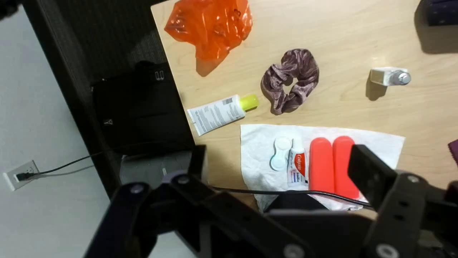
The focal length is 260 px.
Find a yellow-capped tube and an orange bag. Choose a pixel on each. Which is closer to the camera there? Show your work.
Yellow-capped tube: pixel (222, 112), depth ≈ 45.2 cm
Orange bag: pixel (211, 29), depth ≈ 40.3 cm
Depths: 40.3 < 45.2
Closer to the camera: orange bag
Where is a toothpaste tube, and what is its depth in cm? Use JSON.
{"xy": [298, 166], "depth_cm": 47.8}
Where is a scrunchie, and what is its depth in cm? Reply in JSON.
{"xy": [292, 80], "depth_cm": 44.7}
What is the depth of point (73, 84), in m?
1.268
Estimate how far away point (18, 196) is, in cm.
89.1
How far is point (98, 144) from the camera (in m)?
1.314
